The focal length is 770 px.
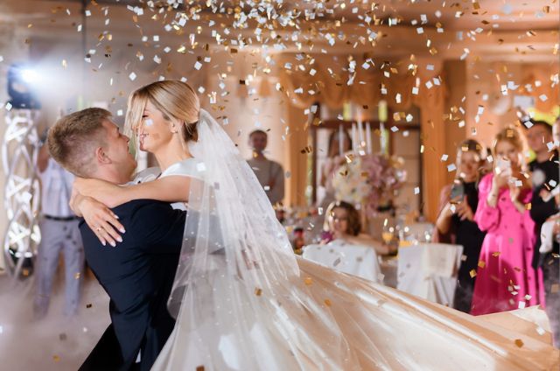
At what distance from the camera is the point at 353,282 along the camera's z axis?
2.33 meters

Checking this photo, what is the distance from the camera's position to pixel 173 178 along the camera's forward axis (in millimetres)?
2125

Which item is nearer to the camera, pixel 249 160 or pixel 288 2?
pixel 288 2

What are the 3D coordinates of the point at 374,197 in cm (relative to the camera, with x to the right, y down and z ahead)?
(70, 9, 573)

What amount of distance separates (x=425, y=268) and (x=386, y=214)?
7.70 ft

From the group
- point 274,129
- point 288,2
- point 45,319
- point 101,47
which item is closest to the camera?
point 288,2

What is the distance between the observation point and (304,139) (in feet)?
28.1

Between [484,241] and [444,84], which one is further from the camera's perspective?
[444,84]

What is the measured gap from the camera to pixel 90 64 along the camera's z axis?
23.7ft

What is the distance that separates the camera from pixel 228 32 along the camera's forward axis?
20.1ft

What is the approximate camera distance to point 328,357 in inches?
80.4

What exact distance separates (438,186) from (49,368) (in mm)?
5939

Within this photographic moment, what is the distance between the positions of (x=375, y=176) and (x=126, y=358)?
12.4 feet

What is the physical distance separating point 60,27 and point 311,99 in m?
2.86

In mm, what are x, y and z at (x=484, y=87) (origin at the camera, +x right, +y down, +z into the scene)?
(2451, -1181, 9180)

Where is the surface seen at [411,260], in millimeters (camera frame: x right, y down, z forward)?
(769, 437, 4469)

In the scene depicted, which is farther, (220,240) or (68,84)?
(68,84)

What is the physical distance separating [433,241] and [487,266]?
0.55 metres

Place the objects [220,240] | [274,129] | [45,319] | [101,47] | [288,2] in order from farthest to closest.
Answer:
1. [274,129]
2. [101,47]
3. [45,319]
4. [288,2]
5. [220,240]

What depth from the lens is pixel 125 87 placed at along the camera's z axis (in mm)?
6801

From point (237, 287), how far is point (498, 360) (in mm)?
813

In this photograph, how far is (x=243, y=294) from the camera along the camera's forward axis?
6.68 ft

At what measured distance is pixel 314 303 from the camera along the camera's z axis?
7.05 ft
